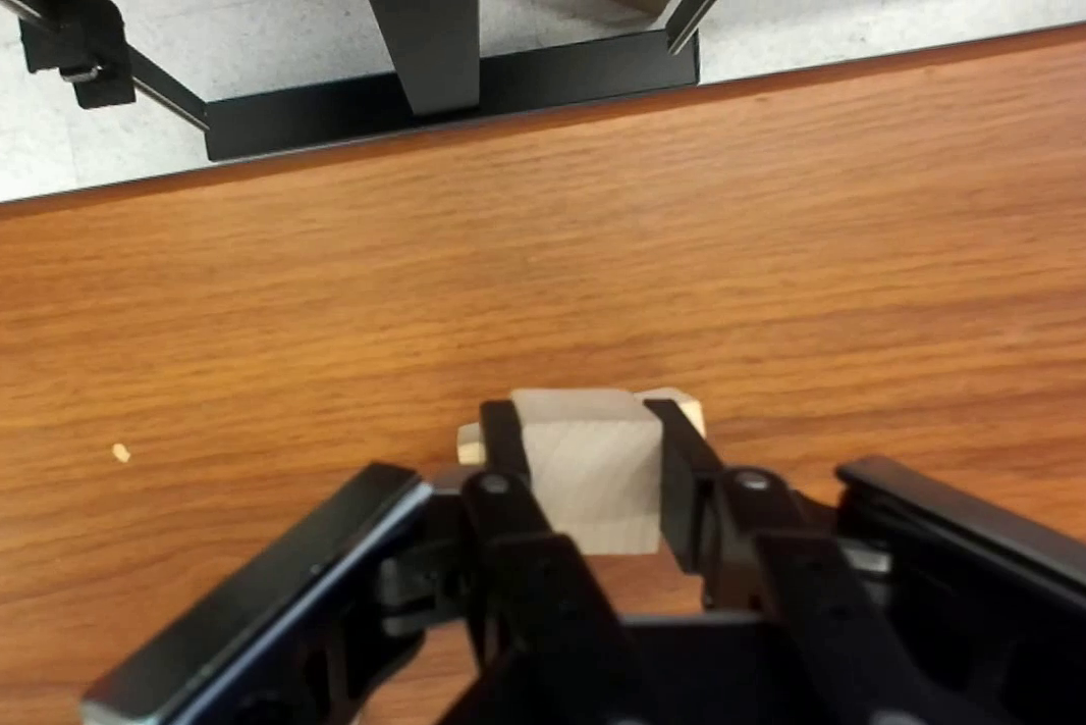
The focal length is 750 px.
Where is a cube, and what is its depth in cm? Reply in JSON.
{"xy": [591, 480], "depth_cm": 16.0}
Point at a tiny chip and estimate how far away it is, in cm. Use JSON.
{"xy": [120, 453], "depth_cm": 22.2}
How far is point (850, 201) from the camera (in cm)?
20.6
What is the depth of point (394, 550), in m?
0.113
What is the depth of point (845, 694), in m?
0.073
